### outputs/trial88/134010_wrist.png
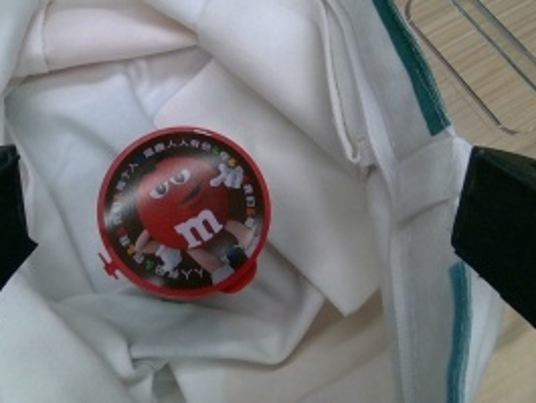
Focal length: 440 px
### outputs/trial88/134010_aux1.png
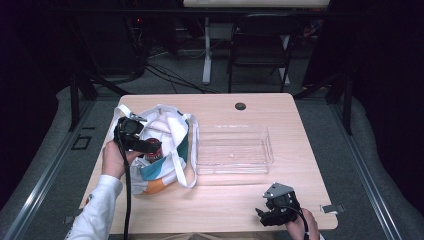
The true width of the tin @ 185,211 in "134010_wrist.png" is 63 millimeters.
